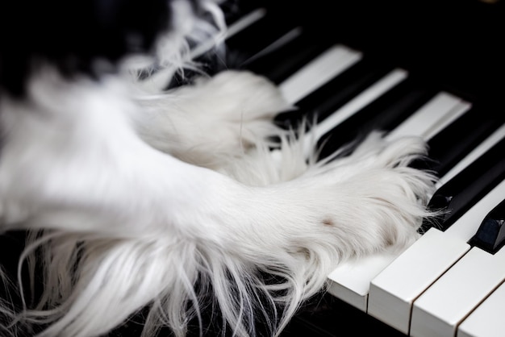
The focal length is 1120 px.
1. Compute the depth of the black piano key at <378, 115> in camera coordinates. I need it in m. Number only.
0.618
